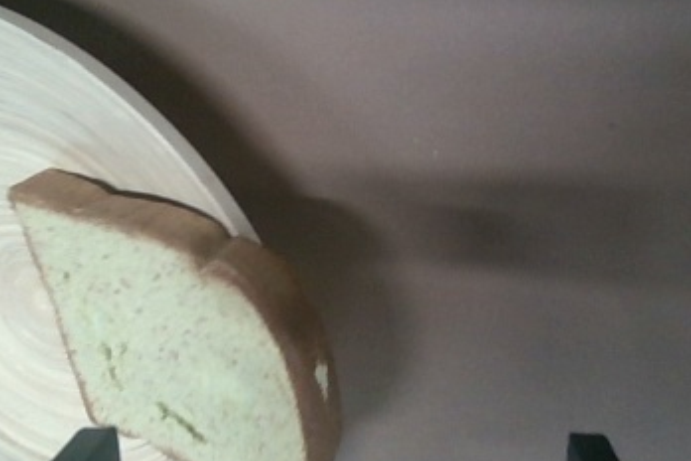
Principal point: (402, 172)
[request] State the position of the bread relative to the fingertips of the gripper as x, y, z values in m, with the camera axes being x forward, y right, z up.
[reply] 0.096, -0.060, 0.007
